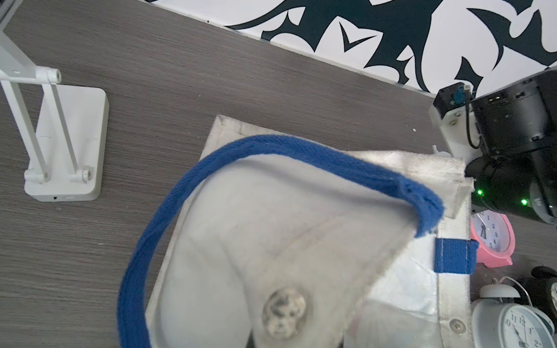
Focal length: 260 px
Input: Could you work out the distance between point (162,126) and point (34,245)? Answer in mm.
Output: 202 millimeters
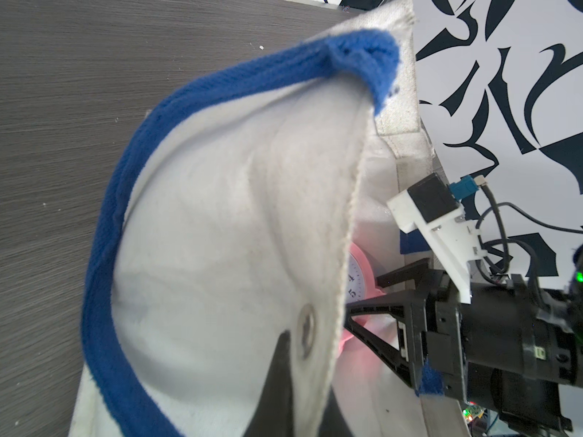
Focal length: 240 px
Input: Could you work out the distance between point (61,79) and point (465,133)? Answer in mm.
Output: 773 millimeters
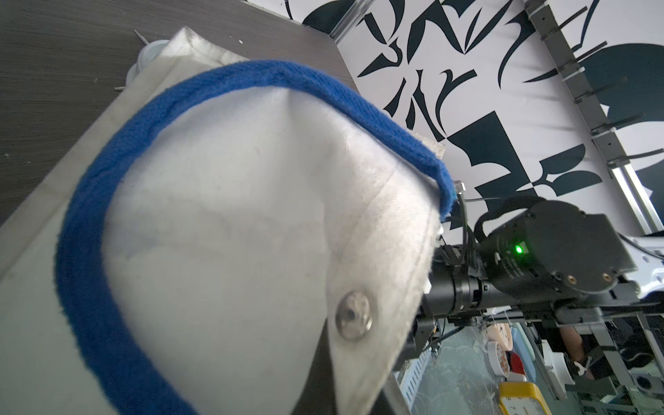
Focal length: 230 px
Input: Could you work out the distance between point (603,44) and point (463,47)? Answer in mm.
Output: 270 millimeters
